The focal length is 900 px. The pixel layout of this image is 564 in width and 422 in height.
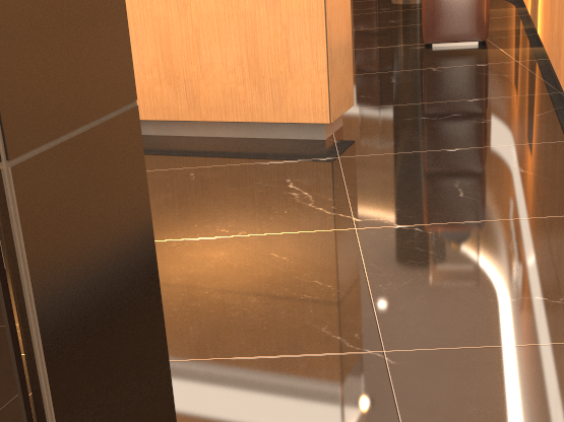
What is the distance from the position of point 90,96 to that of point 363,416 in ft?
3.94

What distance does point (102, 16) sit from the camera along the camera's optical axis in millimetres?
1523

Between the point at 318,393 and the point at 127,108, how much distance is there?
1.11 meters

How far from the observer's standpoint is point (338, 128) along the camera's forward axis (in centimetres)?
504

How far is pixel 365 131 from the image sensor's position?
16.2 ft

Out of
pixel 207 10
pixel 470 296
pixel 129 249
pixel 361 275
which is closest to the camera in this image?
pixel 129 249

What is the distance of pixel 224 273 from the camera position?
10.6ft

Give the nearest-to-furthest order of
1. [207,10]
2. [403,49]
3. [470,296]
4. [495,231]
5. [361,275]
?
[470,296] → [361,275] → [495,231] → [207,10] → [403,49]

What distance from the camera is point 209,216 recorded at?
382 centimetres

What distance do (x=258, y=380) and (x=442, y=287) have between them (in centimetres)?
81

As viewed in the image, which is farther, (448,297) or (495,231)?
(495,231)

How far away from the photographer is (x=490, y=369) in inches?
98.6

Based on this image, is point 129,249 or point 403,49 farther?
point 403,49

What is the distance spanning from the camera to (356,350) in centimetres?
264

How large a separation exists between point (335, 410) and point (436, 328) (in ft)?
1.78

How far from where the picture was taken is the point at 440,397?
2382 mm

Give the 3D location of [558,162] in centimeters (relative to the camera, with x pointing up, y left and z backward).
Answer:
(21, -123, -419)

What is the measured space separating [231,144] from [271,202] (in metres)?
1.03

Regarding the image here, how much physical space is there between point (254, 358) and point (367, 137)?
7.88ft

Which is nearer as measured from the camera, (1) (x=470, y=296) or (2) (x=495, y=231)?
(1) (x=470, y=296)

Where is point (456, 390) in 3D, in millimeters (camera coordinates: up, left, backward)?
(-471, -456, -2413)

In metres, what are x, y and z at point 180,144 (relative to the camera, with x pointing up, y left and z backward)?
(0.37, 0.56, -4.97)

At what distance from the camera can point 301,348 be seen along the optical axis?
267 centimetres
